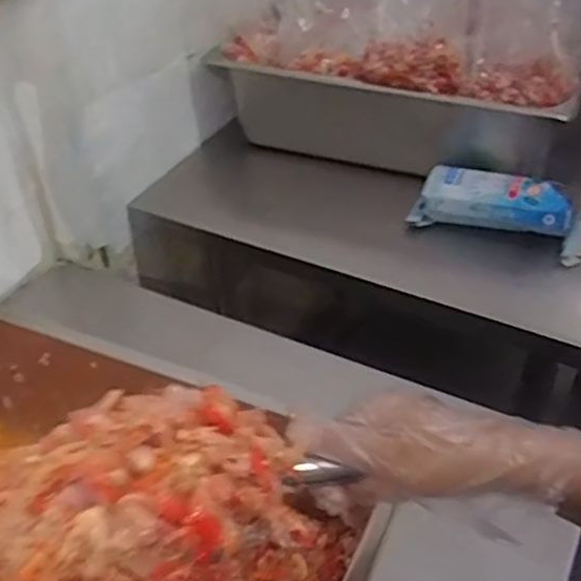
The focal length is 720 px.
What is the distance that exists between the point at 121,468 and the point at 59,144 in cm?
65.7

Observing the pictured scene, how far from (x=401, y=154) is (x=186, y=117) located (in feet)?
1.15

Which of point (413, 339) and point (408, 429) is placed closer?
point (408, 429)

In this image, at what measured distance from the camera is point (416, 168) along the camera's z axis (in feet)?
3.56

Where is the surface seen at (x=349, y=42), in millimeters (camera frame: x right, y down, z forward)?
(85, -356, 1048)

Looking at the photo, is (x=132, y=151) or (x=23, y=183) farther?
(x=132, y=151)

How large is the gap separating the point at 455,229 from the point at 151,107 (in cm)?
48.3

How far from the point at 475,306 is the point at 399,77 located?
1.086ft

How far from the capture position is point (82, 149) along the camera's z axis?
0.95 m

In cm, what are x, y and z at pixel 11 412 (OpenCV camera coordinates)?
(-28.1, 12.3, 73.3)

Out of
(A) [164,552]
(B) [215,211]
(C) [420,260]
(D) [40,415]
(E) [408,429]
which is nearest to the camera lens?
(A) [164,552]

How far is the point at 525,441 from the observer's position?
38.4 centimetres

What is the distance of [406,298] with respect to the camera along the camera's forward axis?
90.3 centimetres

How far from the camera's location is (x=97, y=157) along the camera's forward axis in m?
1.00

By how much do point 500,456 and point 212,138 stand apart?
912mm

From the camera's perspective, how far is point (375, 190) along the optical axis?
3.614 feet

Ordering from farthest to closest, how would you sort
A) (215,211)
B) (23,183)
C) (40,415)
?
(215,211) → (23,183) → (40,415)

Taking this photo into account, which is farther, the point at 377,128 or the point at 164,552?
the point at 377,128

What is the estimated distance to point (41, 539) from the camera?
329 millimetres

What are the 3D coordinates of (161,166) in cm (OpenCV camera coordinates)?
(-19.8, -19.0, 112.6)

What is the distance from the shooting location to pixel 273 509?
1.153 ft

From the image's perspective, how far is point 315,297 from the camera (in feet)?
3.22

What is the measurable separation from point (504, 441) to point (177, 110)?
35.14 inches
